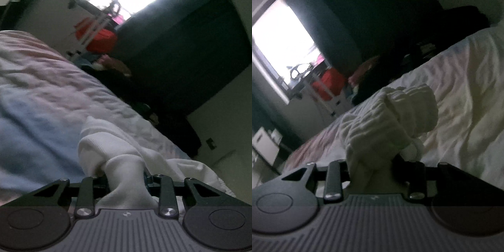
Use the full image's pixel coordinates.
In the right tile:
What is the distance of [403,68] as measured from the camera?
107.8 cm

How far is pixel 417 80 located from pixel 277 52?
188.7cm

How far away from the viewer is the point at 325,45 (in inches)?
50.64

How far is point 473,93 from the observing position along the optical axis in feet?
1.132

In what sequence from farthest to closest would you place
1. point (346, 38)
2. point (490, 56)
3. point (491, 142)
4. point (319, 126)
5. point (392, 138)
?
1. point (319, 126)
2. point (346, 38)
3. point (490, 56)
4. point (491, 142)
5. point (392, 138)

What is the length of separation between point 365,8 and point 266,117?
6.093 feet

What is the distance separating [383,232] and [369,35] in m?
1.615

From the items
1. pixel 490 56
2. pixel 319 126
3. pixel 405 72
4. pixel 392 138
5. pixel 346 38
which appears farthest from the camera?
pixel 319 126

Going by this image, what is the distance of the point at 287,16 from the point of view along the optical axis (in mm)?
1151

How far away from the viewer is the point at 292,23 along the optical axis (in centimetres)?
123.0

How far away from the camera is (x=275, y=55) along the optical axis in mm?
1405

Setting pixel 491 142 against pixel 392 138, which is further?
pixel 491 142

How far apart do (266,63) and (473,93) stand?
2.213m

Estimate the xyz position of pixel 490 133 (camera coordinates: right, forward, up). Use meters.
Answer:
(0.247, 0.247, -0.017)

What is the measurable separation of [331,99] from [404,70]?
75.4cm

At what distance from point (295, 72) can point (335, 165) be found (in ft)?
3.990

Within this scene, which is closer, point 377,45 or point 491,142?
point 491,142

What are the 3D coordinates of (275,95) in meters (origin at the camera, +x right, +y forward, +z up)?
(-1.376, 1.545, 0.401)

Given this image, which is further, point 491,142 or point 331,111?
point 331,111

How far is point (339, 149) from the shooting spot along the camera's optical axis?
1.780 ft

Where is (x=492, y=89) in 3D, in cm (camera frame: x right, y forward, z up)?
(33.6, 31.1, 10.5)

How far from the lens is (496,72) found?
32.9 centimetres

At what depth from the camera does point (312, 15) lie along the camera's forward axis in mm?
1081
